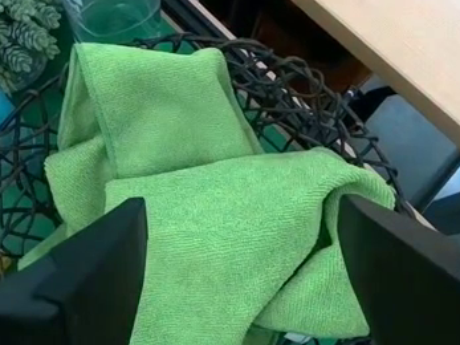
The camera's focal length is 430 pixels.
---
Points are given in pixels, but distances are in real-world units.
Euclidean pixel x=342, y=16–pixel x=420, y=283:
42.0 centimetres
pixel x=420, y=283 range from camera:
7.6 centimetres
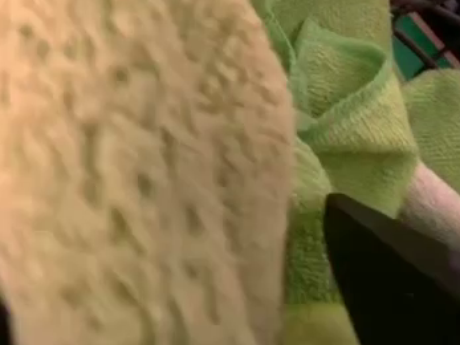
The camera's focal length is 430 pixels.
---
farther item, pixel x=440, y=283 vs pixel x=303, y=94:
pixel x=303, y=94
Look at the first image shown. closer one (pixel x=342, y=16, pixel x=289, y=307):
pixel x=289, y=307
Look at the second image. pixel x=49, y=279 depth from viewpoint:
5.2 centimetres
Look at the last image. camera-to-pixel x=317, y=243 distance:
11.0 centimetres
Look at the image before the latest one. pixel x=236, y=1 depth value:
86.8 centimetres
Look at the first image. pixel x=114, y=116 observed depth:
29.5 centimetres
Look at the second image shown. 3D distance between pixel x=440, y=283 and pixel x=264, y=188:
2.9 centimetres
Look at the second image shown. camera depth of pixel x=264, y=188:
6.6 centimetres
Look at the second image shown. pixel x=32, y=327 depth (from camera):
4.2 centimetres
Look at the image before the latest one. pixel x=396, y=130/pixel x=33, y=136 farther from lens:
pixel x=396, y=130
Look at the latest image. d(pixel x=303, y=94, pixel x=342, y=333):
8.3 centimetres
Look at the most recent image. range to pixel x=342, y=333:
10.2 centimetres
